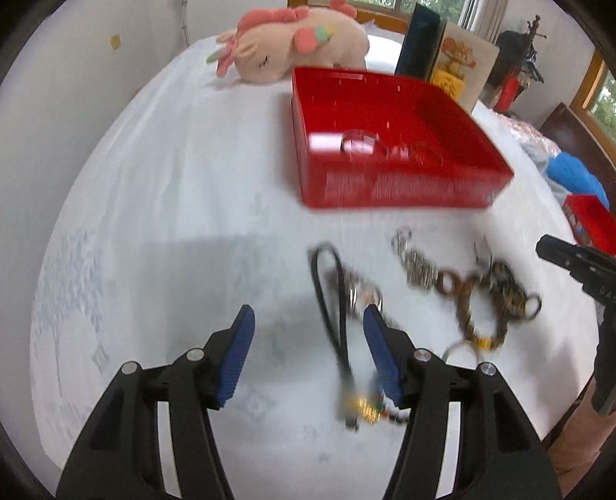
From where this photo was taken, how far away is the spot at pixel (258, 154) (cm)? Around 25.7 cm.
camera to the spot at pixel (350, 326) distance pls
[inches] That's 7.0 in.
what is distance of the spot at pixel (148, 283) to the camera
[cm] I'd say 18.3 cm.
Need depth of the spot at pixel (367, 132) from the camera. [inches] Roughly 11.6 in from the viewpoint.
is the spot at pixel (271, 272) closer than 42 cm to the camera Yes
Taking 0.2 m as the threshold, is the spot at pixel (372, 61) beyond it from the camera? Yes
